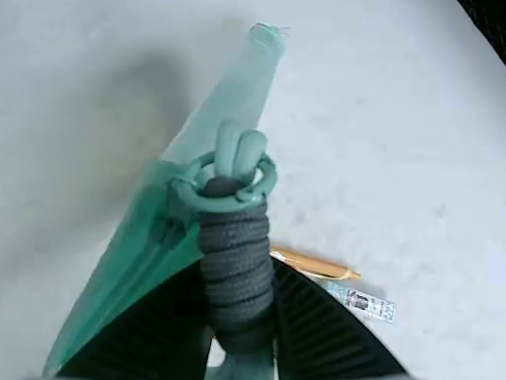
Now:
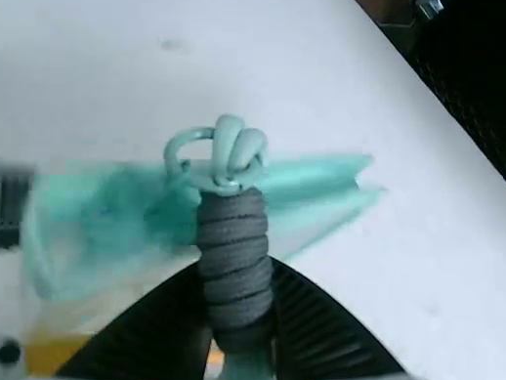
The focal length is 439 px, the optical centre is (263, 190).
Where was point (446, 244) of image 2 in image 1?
[461, 155]
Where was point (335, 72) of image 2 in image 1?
out of view
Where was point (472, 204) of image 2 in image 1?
[490, 117]
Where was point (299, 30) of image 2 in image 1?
out of view
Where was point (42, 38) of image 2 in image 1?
out of view
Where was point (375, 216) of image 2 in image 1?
[392, 126]
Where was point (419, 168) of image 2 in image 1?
[440, 80]
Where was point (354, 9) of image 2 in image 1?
out of view
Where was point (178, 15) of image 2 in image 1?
out of view
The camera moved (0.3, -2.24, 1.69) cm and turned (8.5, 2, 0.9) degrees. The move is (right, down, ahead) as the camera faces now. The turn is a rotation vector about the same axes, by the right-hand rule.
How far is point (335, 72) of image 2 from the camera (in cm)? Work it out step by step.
In image 1: out of view, so can't triangulate
Depth ~ 43.0 cm
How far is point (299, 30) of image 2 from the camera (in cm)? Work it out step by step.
In image 1: out of view, so can't triangulate
Depth ~ 43.6 cm
